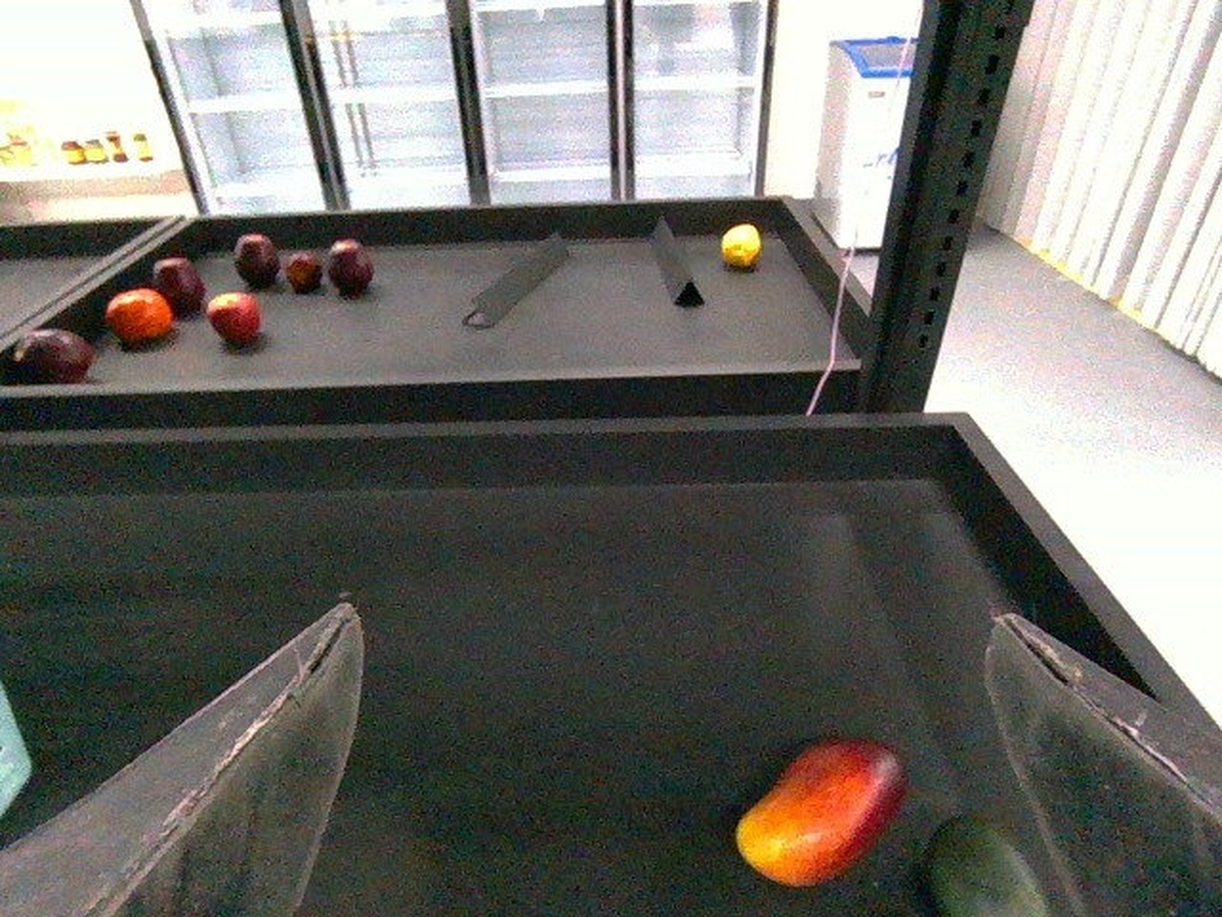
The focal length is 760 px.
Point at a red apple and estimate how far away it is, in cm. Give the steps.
Location: (235, 310)
Edges: (209, 319), (260, 319)
Size in the image = 260 - 209 = 51 px
Physical size ≈ 7.1 cm
Depth = focal length * physical size / size in the image = 760 * 7.1 / 51 = 105.8 cm
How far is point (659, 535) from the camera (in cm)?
75.2
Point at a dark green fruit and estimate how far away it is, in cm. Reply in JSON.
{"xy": [978, 874], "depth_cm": 42.2}
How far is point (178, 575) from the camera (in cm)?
71.0
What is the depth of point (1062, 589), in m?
0.607
